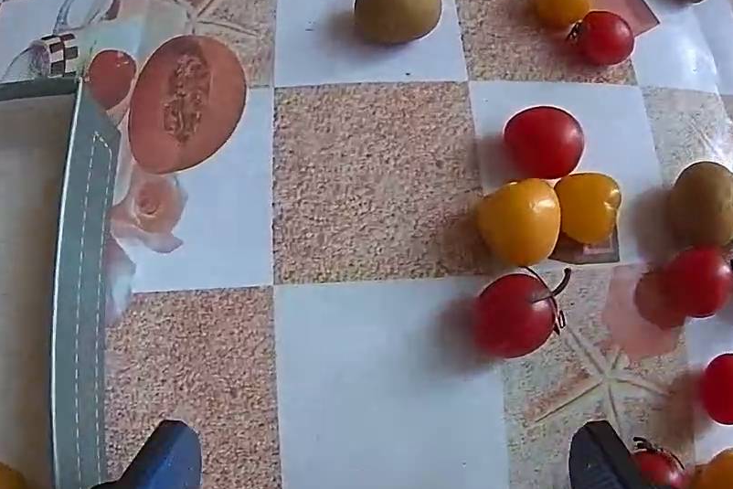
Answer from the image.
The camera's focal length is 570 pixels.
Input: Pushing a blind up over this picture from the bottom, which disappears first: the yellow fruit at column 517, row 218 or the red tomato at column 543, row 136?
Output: The yellow fruit.
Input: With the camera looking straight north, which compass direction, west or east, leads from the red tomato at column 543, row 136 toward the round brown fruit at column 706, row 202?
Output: East.
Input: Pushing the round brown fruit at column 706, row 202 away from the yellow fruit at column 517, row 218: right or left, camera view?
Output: Right.
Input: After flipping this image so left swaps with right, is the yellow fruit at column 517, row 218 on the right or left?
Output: Left.
